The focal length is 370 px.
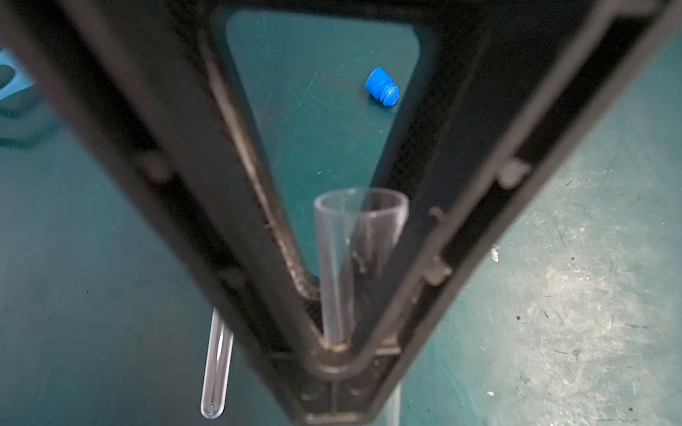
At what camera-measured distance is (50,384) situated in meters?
0.247

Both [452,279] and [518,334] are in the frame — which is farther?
[518,334]

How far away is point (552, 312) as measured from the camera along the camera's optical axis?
20.2 cm

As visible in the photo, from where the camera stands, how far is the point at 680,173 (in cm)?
21.1

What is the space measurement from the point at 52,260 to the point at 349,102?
0.238 metres

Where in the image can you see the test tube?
[348, 244]

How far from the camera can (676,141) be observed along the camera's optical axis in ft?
0.713

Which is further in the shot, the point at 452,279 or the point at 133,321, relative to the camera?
the point at 133,321

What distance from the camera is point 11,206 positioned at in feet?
0.967

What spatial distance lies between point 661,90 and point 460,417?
227 mm

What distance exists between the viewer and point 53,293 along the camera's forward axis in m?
0.267

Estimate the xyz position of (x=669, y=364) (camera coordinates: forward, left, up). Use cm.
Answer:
(18.3, -18.1, -7.7)

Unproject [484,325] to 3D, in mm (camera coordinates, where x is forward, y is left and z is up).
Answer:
(206, -85, -63)

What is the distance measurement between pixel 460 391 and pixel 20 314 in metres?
0.304

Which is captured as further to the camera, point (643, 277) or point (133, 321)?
point (133, 321)

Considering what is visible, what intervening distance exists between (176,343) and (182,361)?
12 mm

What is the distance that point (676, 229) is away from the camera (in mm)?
203

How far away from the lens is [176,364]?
23.5 cm
